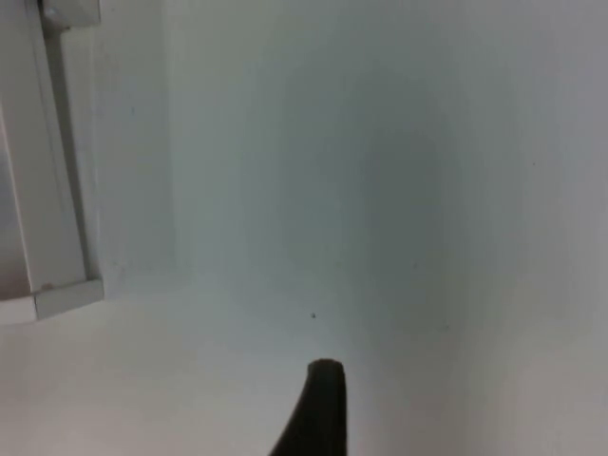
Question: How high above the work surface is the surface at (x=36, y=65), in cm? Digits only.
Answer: 2.9

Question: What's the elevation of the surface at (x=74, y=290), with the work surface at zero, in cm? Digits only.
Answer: 2.2

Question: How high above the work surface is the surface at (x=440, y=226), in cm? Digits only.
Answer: 0.0

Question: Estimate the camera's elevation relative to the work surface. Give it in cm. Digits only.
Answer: 32.9

